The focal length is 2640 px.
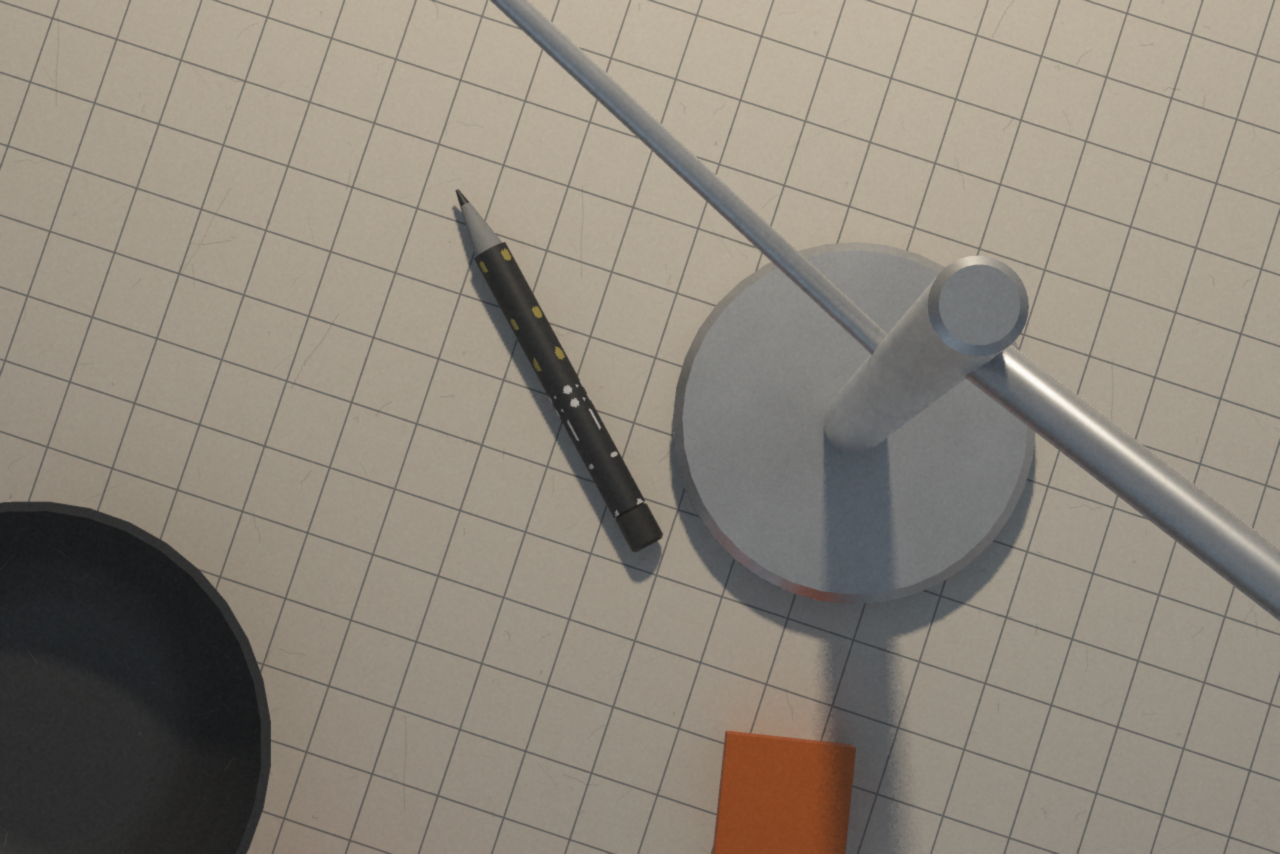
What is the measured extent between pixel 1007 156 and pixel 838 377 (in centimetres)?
9.3

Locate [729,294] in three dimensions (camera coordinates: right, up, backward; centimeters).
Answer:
(2.8, 4.2, -83.8)

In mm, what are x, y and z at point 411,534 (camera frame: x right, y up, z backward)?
(-73, -34, -845)

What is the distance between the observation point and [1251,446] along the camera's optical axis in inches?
33.31

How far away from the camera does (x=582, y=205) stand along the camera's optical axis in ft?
2.796

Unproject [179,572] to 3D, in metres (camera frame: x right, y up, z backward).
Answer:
(-0.140, -0.044, -0.805)

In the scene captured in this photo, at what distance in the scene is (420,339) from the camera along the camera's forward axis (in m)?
0.849

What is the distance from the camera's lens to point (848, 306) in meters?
0.655

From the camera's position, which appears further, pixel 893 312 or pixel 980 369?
pixel 893 312

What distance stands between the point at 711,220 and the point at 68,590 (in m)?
0.236

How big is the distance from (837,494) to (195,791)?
22.2 centimetres

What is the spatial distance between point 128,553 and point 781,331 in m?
0.215

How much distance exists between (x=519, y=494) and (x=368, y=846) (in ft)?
0.398

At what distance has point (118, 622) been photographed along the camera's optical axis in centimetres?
83.6

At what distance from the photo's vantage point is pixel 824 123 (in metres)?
0.854

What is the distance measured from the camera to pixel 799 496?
831mm

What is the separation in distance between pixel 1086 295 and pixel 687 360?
13.1cm

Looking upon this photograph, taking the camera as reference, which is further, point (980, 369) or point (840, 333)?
point (840, 333)

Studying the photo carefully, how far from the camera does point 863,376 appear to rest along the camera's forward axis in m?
0.678

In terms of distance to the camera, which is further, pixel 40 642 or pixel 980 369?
pixel 40 642

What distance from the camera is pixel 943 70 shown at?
2.805 ft
